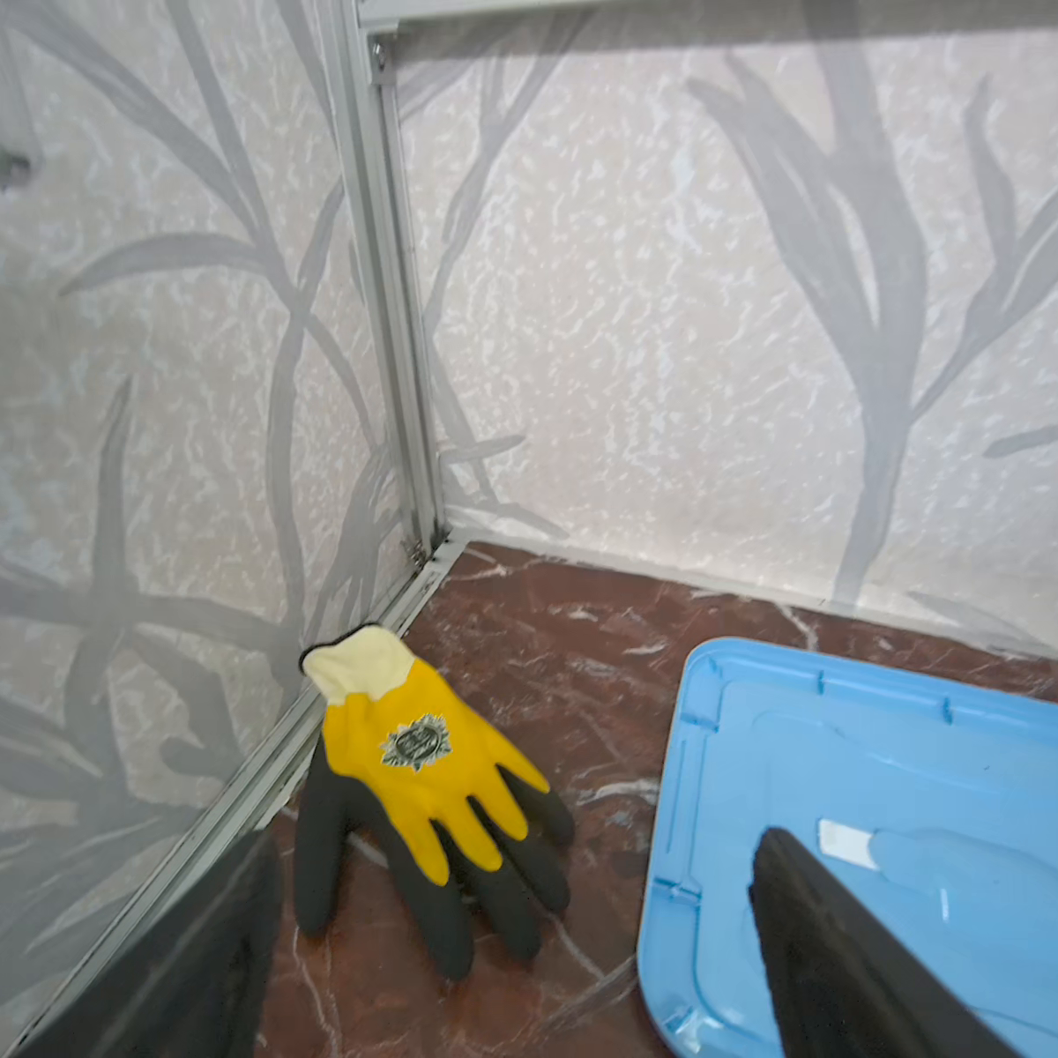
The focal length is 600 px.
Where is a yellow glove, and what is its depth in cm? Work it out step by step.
Location: (415, 778)
Edges: (430, 958), (437, 671)
Apparent size = √((437 − 430)² + (958 − 671)²) = 287 px
True size ≈ 15.6 cm
Depth = focal length × true size / apparent size = 600 × 15.6 / 287 = 32.6 cm
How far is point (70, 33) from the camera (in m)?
0.271
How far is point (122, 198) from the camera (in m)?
0.304
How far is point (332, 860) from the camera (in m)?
0.314
